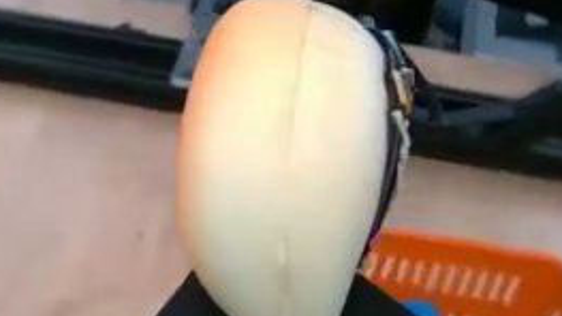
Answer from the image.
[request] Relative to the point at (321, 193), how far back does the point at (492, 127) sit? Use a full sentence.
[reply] Compared with the point at (321, 193), the point at (492, 127) is farther from the lens by 0.387 metres.
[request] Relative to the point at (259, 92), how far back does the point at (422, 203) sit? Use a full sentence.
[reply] Compared with the point at (259, 92), the point at (422, 203) is farther from the lens by 0.342 metres.
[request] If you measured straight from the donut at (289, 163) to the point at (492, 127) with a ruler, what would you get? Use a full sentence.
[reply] The point at (492, 127) lies at a distance from the donut at (289, 163) of about 0.410 metres.
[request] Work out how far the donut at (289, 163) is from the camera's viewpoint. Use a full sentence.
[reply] The donut at (289, 163) has a depth from the camera of 0.082 metres.
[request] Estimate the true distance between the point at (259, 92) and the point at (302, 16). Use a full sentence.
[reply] The direct distance between the point at (259, 92) and the point at (302, 16) works out to 0.016 metres.
